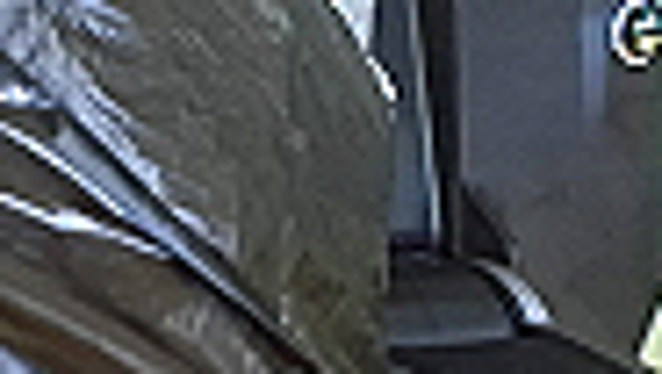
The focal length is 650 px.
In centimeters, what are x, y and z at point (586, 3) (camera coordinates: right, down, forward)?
(20.4, -15.0, 57.2)

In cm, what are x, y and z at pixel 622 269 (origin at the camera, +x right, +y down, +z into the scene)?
(23.8, 6.9, 59.0)

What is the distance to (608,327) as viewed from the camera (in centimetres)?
58.1

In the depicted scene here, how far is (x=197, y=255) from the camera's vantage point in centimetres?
13.7

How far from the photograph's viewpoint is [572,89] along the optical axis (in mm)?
565

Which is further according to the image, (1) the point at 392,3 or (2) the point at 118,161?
(1) the point at 392,3

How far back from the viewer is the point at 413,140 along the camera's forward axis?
53.1 centimetres

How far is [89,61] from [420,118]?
0.41 metres

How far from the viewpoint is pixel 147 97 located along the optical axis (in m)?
0.14

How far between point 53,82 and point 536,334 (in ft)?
1.13

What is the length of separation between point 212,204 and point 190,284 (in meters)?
0.02

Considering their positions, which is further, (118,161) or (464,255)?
(464,255)

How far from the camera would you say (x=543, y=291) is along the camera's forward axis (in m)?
0.55

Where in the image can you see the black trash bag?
[25, 176]

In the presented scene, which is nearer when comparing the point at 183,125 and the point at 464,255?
the point at 183,125

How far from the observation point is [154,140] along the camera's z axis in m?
0.14

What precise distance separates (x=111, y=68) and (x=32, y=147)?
27 millimetres

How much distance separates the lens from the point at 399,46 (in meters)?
0.54
